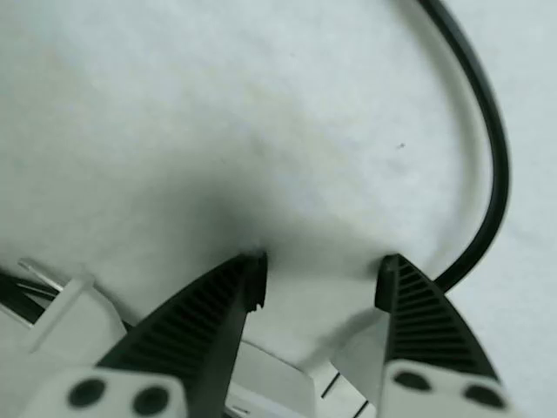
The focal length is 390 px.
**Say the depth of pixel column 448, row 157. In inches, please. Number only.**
3.9

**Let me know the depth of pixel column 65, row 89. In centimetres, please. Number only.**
8.9

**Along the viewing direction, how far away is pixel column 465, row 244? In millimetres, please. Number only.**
122

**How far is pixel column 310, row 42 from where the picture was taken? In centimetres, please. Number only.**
8.3

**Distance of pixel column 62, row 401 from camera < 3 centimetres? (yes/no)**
No

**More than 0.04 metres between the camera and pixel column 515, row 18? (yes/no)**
Yes

